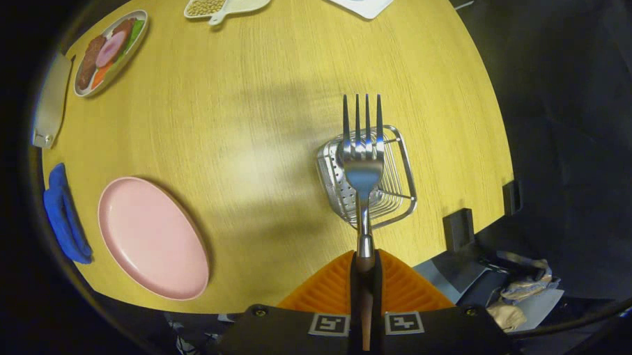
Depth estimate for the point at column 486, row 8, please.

380 millimetres

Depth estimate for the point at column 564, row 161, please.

393 millimetres

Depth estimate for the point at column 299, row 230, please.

295 millimetres

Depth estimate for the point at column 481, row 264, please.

846 millimetres

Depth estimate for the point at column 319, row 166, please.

284 millimetres

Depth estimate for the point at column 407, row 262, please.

324 millimetres

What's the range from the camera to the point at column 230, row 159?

280 millimetres

